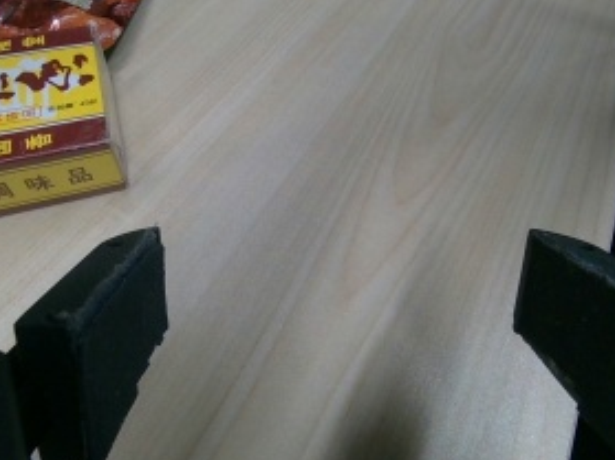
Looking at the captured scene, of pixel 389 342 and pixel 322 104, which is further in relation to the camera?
pixel 322 104

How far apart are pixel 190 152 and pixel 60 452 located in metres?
0.120

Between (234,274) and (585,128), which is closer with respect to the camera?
(234,274)

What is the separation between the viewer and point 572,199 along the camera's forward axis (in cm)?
17.0

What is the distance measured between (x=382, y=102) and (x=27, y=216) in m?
0.134

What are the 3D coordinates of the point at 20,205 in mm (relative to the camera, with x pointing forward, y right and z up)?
(149, -91, 8)

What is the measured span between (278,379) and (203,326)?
0.086 ft

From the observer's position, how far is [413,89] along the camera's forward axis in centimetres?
19.4

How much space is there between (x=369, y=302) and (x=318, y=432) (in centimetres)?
4.0

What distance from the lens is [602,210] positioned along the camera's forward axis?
6.62 inches

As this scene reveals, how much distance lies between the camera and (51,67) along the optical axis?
0.154 m

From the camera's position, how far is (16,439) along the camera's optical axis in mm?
50

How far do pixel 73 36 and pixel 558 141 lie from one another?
0.596ft

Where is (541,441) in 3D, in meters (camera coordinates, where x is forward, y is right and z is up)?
(0.127, 0.061, -0.056)

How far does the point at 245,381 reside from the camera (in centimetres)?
12.9

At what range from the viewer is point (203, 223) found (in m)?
0.155

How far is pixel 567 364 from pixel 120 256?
3.01 inches

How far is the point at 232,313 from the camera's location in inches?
5.48

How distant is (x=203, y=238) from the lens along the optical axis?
5.97 inches

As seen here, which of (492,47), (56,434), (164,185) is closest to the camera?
(56,434)

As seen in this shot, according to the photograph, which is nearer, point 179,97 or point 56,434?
point 56,434

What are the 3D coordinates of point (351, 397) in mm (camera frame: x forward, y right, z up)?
(129, 12, -45)

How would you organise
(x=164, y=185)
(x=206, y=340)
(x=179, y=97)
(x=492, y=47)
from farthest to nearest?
(x=492, y=47), (x=179, y=97), (x=164, y=185), (x=206, y=340)
